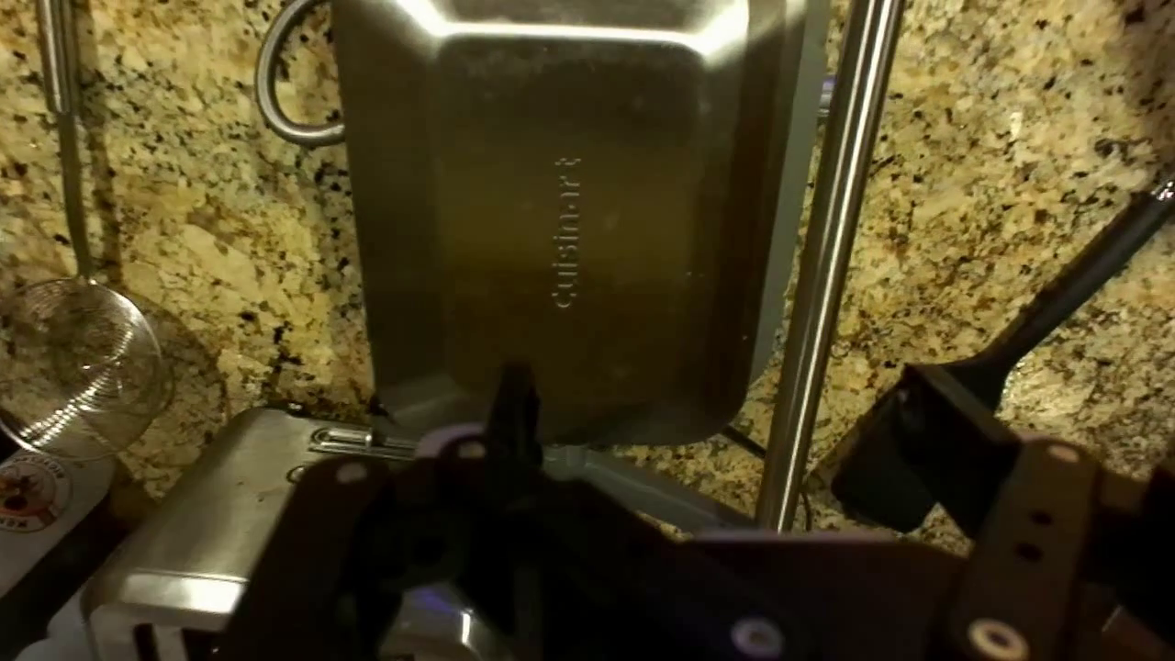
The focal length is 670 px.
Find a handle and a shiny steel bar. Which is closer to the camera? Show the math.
Handle: at (304, 134), depth ≈ 35.2 cm
Shiny steel bar: at (805, 384), depth ≈ 31.0 cm
Comparison: 31.0 < 35.2
Closer: shiny steel bar
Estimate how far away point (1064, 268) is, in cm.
49.2
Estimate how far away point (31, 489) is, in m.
0.52
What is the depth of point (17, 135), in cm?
47.6
